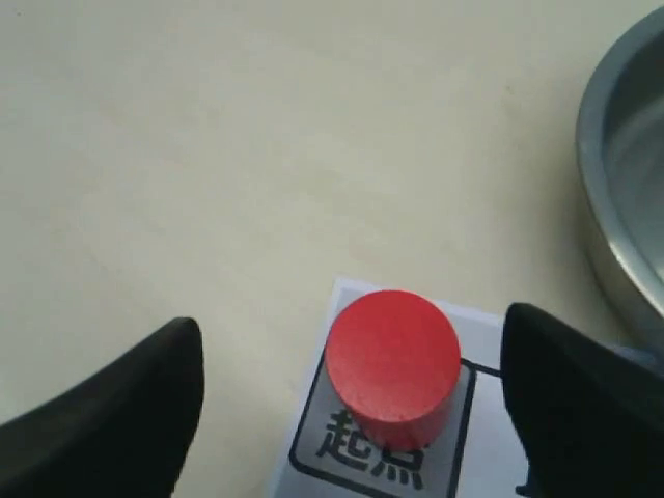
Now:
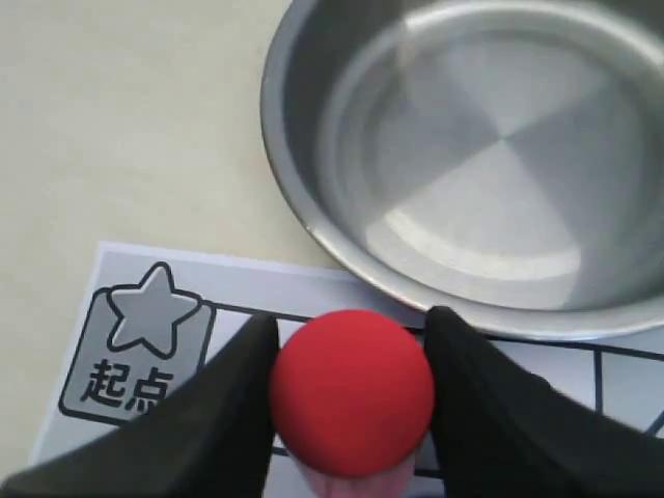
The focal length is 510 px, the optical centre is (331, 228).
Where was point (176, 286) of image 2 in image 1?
hidden
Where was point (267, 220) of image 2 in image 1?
[529, 276]
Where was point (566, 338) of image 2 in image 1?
out of view
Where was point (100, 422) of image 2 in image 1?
[341, 486]
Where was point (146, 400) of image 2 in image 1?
[398, 468]
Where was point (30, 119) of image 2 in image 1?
[250, 134]
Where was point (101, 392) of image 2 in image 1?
[341, 449]
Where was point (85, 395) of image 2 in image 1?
[322, 450]
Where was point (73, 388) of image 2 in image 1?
[306, 440]
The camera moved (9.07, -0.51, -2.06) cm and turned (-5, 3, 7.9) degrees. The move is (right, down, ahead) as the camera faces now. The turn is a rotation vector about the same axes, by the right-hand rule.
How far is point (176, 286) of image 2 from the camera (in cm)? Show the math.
Match in image 1: hidden, so can't triangulate
Depth ≈ 20.9 cm
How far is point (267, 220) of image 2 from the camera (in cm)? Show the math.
Match in image 1: (529, 276)
Lens distortion: small
Corrected for the turn = (529, 276) rotated by (5, -3, -7.9) degrees = (500, 206)
Parallax in x = 500 - 267 = 233 px
Pixels from centre = 500 - 331 = 169 px
Depth = (focal length · move right - pixels from centre · move ahead) / parallax = (510 · 9.07 - 169 · (-2.06)) / 233 = (4625.7 - (-348.14)) / 233 = 4973.84 / 233 = 21.3 cm
